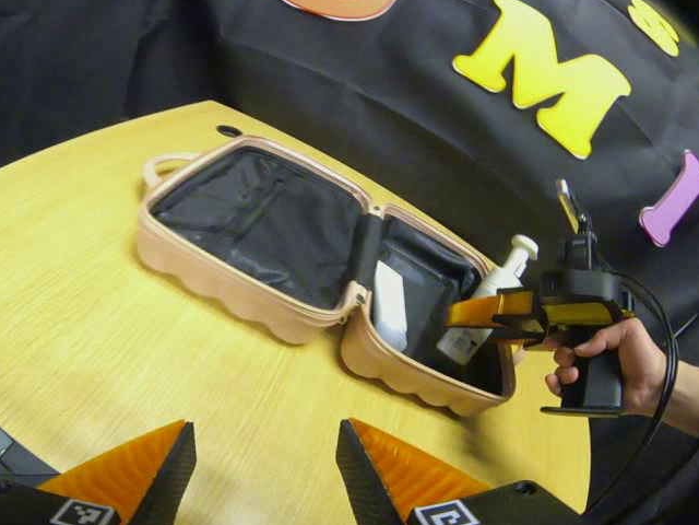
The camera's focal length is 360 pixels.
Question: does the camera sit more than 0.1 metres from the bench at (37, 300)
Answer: yes

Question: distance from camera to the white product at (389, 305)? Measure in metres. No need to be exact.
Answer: 0.38 metres

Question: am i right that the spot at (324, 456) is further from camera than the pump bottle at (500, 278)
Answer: no

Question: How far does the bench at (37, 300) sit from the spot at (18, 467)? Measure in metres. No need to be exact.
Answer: 0.34 metres

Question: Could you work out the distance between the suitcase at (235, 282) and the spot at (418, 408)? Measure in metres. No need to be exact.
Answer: 0.26 metres

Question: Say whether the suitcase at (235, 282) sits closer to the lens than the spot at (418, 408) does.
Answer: yes

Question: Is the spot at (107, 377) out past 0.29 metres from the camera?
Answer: no

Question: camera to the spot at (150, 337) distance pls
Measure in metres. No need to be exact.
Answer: 0.24 metres

